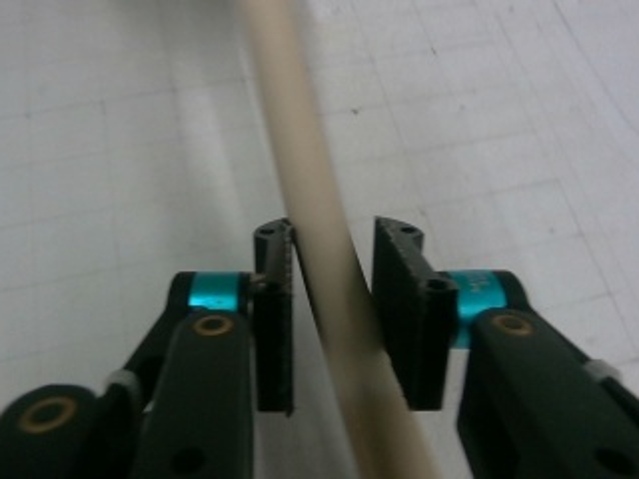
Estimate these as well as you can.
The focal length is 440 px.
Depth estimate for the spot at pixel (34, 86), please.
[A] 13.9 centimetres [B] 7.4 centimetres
A

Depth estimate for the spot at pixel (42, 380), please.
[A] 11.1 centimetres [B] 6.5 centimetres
A

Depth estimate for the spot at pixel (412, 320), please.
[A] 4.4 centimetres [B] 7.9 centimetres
B

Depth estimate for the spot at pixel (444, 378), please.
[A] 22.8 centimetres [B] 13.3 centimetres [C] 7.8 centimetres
C

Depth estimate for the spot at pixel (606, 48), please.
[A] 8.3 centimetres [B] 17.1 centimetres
B

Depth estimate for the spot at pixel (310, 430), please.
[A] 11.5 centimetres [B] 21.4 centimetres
A

